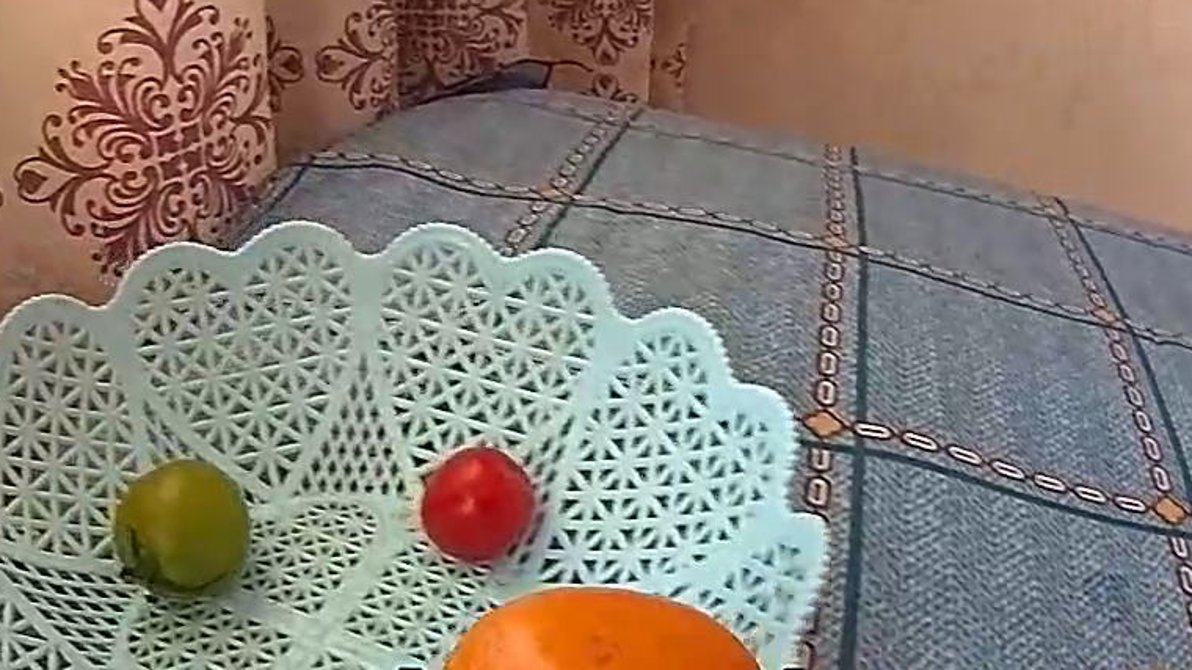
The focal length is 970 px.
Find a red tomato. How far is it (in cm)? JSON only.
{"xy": [477, 504], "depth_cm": 23.7}
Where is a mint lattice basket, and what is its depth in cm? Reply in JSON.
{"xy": [10, 619], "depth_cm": 20.0}
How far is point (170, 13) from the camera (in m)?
0.330
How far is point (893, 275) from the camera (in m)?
0.386
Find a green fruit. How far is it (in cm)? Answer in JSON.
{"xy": [181, 526], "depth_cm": 21.1}
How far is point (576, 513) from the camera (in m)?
0.250
